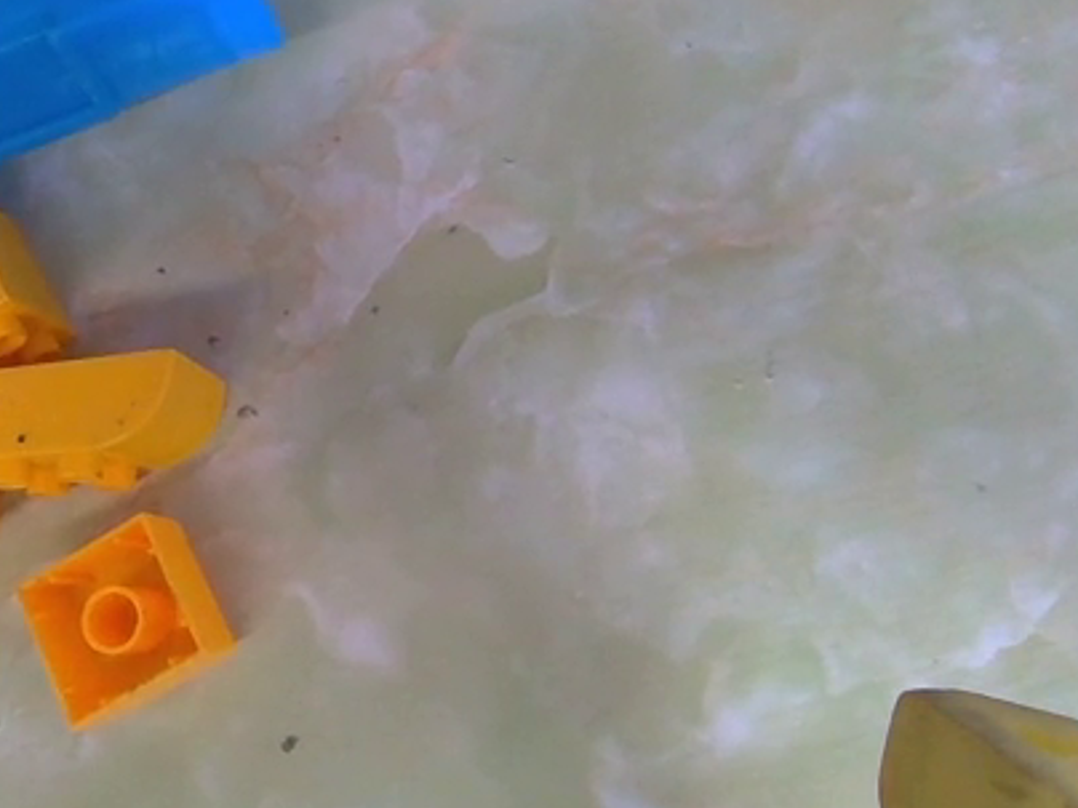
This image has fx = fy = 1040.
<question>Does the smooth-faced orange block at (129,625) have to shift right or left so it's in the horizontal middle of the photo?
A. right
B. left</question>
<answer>A. right</answer>
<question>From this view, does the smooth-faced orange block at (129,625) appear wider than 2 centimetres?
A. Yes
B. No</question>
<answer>A. Yes</answer>
